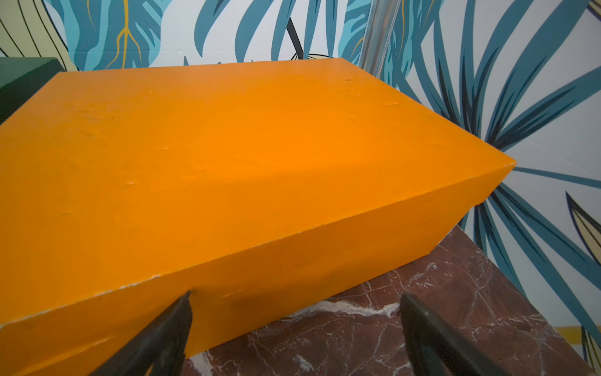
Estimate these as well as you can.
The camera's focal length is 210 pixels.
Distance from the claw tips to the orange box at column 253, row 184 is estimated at 62 mm.
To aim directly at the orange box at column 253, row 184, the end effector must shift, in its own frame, up.
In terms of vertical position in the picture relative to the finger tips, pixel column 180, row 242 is further up.
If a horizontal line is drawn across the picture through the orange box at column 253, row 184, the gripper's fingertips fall below it.
